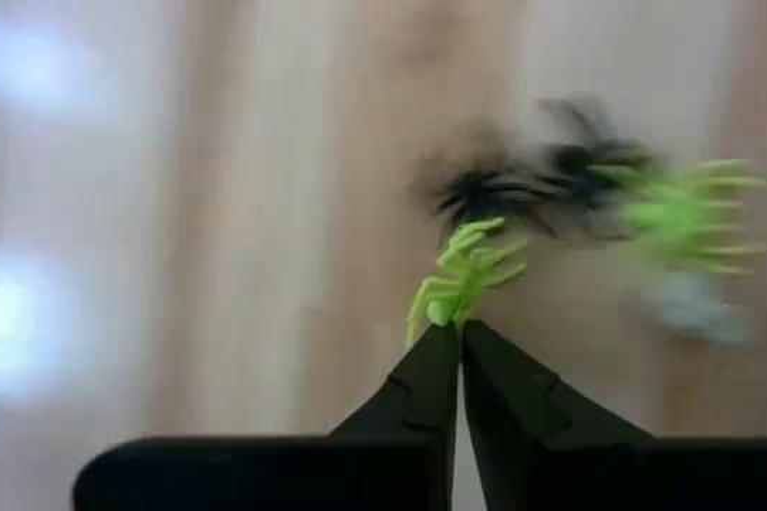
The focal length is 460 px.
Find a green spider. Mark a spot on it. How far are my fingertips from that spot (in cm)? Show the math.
Where the fingertips would meet: pixel (460, 340), depth: about 11.0 cm
Green spider: pixel (676, 220), depth: about 9.8 cm
Forward = object depth - fingertip depth = 9.8 - 11.0 = -1.2 cm
Right of the fingertips: about 4.6 cm
Down from the fingertips: about -2.7 cm
Straight-line distance = sqrt(forward^2 + right^2 + down^2) = sqrt((-1.2)^2 + 4.6^2 + (-2.7)^2) = 5.5 cm
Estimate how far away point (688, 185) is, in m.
0.10
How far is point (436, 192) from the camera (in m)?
0.11
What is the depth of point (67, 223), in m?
0.12
